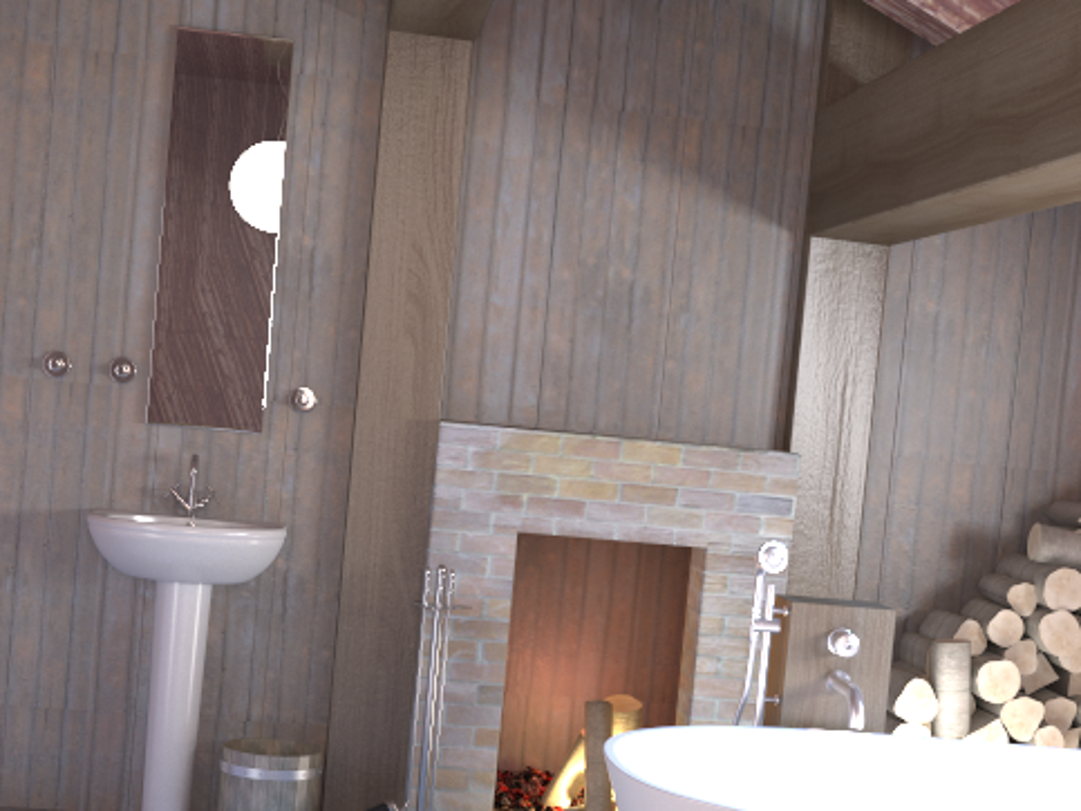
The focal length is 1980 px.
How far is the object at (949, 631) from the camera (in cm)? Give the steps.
Edges: (924, 619), (987, 643)
Physical size ≈ 21.3 cm
Size in pixels = √((987 − 924)² + (643 − 619)²) = 67 px
Distance = focal length × physical size ÷ size in pixels = 1980 × 21.3 ÷ 67 = 629.5 cm
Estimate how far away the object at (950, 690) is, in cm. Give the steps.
Edges: (947, 641), (955, 739)
Physical size ≈ 29.9 cm
Size in pixels = √((955 − 947)² + (739 − 641)²) = 98 px
Distance = focal length × physical size ÷ size in pixels = 1980 × 29.9 ÷ 98 = 604.1 cm
